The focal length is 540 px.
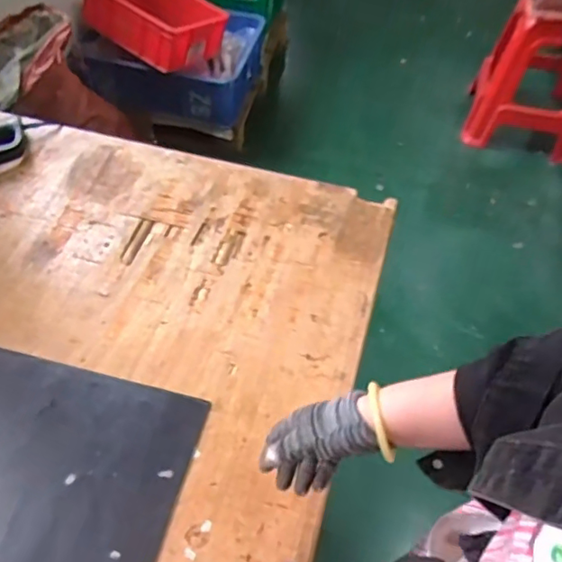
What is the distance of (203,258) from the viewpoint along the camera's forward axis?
0.84 m

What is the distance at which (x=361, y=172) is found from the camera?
6.722ft

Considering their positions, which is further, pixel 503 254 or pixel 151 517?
pixel 503 254

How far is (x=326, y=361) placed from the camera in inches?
29.32

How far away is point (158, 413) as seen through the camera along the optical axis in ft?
2.26

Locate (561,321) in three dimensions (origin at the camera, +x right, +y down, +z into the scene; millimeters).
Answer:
(816, 120, 1660)

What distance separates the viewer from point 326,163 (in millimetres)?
2070

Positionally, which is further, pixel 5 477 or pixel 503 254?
pixel 503 254

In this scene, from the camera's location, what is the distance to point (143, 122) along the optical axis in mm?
1925

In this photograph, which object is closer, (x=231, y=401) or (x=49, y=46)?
(x=231, y=401)

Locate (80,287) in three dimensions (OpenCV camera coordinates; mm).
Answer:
(-304, 10, 798)

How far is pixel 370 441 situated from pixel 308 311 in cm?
32.3

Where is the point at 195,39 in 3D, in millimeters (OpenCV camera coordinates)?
(-278, -787, 1747)

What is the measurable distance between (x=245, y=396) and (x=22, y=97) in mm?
1098

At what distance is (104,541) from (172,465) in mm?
112

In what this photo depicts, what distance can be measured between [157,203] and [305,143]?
4.479 feet

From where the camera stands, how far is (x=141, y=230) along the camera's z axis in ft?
2.86

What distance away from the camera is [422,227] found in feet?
6.18

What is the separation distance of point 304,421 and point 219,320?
293 mm

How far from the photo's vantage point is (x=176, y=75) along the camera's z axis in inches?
69.67

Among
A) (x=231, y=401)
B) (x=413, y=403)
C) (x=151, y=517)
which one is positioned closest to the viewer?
(x=413, y=403)

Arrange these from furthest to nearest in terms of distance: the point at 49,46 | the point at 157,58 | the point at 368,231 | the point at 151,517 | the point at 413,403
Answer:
the point at 157,58 > the point at 49,46 > the point at 368,231 > the point at 151,517 > the point at 413,403

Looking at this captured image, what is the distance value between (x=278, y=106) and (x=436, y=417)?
75.78 inches
